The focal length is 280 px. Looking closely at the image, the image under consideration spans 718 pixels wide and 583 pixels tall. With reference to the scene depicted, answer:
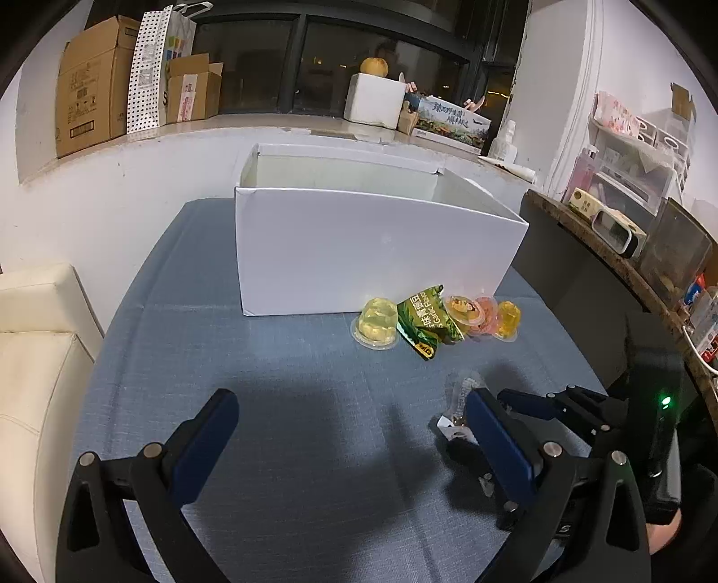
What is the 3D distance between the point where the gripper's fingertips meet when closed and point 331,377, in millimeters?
81

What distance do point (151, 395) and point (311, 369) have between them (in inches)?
5.14

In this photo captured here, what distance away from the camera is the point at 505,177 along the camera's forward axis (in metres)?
0.58

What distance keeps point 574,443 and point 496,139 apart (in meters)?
0.91

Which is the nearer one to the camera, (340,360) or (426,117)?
(340,360)

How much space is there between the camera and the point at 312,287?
22.9 centimetres

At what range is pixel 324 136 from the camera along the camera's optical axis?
0.43m

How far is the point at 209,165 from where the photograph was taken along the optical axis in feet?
1.33

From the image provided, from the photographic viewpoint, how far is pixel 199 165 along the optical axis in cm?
39.9

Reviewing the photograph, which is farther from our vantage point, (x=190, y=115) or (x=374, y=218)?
(x=190, y=115)

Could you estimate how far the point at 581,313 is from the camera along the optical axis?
0.95m

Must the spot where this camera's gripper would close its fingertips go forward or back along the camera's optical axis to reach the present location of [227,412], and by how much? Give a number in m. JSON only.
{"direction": "back", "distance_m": 0.037}

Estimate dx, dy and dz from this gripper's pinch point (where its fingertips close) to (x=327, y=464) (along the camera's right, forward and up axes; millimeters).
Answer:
(-17, 26, -64)

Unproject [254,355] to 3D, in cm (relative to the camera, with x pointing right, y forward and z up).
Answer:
(-7.9, 20.9, -3.6)

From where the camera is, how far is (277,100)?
0.74 meters

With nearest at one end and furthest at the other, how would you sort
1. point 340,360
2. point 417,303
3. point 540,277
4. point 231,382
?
point 231,382
point 340,360
point 417,303
point 540,277

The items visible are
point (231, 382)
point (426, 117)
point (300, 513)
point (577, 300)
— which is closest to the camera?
point (300, 513)

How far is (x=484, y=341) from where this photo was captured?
0.889 ft

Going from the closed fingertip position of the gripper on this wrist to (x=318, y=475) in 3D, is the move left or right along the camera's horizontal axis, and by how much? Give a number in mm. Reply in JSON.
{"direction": "left", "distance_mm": 22}

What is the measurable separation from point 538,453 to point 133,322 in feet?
0.99

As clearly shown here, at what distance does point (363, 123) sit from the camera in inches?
28.87

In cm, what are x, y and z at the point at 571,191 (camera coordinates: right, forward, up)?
(68.9, 60.9, 37.6)

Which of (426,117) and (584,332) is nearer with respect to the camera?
(426,117)

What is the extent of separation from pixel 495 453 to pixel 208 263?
12.44 inches

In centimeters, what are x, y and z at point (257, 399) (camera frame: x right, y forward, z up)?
(-6.9, 18.1, -6.3)

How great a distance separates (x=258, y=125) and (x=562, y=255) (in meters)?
1.09

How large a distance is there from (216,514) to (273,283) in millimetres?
175
